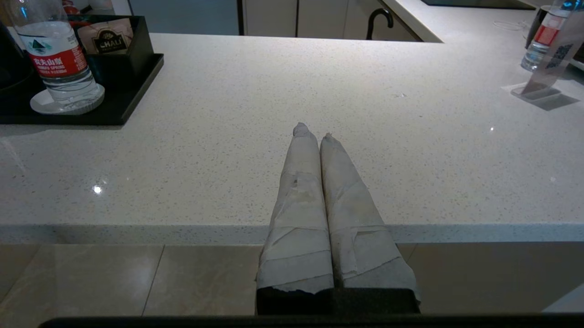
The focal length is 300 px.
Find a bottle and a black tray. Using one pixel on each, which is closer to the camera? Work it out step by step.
Bottle: at (43, 28), depth ≈ 38.2 cm
Black tray: at (112, 113), depth ≈ 46.7 cm
Comparison: 38.2 < 46.7
Closer: bottle
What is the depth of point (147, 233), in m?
0.327
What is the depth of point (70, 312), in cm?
105.6
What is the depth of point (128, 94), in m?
0.511
